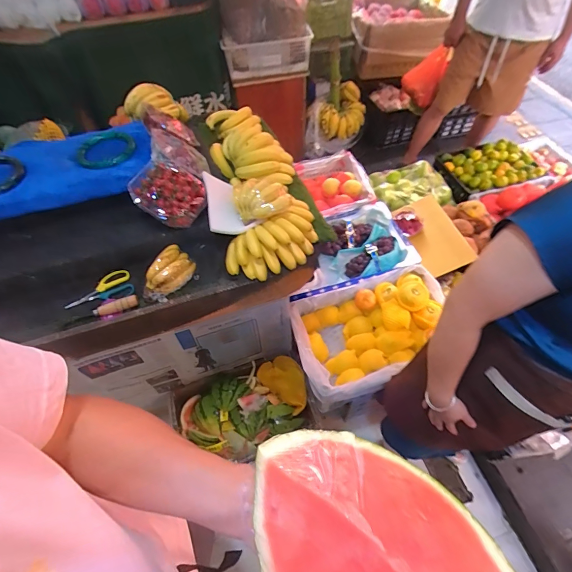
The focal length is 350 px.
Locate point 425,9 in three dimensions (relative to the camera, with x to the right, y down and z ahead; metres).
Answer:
(0.884, -1.748, 2.234)

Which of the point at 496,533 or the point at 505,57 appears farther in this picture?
the point at 505,57

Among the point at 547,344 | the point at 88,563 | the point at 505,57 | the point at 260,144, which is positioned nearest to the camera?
the point at 88,563

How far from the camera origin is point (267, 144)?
0.985 metres

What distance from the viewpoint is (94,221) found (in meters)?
0.821

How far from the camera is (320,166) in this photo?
1.675 m

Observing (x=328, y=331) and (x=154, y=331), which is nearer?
(x=154, y=331)

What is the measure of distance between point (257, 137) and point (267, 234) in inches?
12.90

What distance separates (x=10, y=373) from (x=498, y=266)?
59.0 cm

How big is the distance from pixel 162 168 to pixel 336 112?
1689mm

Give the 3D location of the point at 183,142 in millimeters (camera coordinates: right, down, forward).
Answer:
(-256, -357, 879)

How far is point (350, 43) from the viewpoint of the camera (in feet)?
6.614

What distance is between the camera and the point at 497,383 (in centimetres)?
66.7

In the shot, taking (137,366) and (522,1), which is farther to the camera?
(522,1)

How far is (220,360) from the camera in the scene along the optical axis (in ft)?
4.289

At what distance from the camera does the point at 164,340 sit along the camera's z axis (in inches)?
42.37

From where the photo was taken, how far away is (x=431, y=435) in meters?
0.916

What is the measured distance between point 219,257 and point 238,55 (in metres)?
1.399

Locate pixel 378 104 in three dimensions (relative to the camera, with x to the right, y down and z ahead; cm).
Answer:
(56.5, -111.2, 216.5)

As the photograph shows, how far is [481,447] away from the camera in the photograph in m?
0.856

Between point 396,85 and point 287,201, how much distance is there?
7.037 feet

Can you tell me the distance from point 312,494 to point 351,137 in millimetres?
2340

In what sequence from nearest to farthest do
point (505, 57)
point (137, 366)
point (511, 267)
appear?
point (511, 267)
point (137, 366)
point (505, 57)
